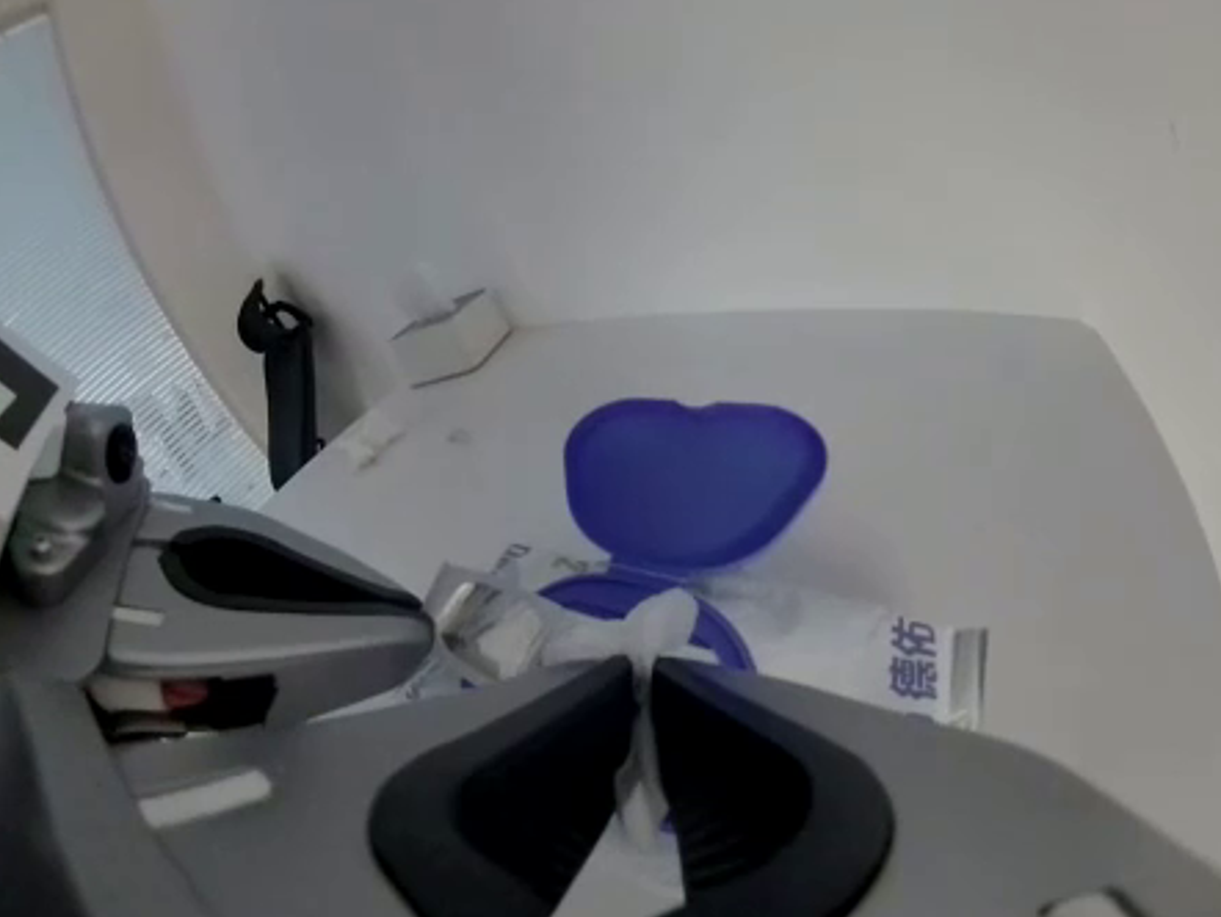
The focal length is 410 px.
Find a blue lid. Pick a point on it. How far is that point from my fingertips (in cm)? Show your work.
Where the fingertips would meet: at (621, 654), depth ≈ 10.7 cm
Blue lid: at (678, 490), depth ≈ 16.5 cm
Forward = object depth − fingertip depth = 16.5 − 10.7 = 5.8 cm
Right of the fingertips ≈ 1.9 cm
Down from the fingertips ≈ -4.1 cm
Distance = √(forward² + right² + down²) = √(5.8² + 1.9² + (-4.1)²) = 7.4 cm
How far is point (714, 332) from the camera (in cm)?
38.1
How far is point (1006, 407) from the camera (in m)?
0.209
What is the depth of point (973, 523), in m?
0.166
